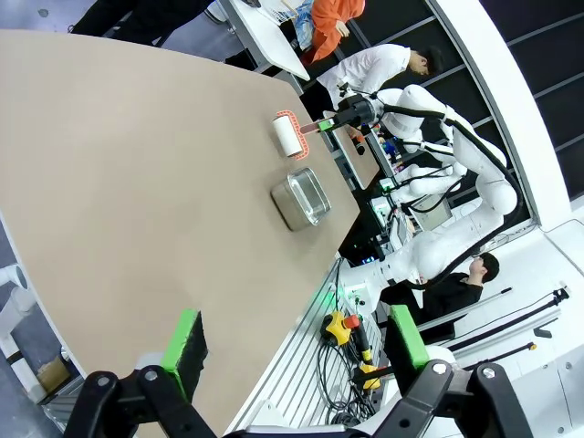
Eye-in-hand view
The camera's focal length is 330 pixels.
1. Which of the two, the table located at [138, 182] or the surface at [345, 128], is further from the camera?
The surface at [345, 128].
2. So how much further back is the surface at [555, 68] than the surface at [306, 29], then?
147.3cm.
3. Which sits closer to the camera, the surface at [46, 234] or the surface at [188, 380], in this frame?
The surface at [188, 380].
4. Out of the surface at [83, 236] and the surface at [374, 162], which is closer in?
The surface at [83, 236].
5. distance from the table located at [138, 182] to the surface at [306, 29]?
180.3cm.
